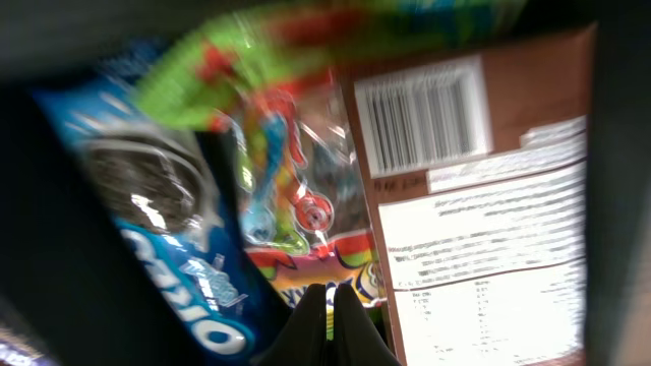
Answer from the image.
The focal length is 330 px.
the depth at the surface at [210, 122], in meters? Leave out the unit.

0.13

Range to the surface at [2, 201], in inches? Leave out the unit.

4

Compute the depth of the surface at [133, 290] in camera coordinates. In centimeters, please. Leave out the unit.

14

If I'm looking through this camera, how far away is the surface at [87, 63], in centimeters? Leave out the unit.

10

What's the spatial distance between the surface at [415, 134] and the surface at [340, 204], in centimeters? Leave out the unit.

5

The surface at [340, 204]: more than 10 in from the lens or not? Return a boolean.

false

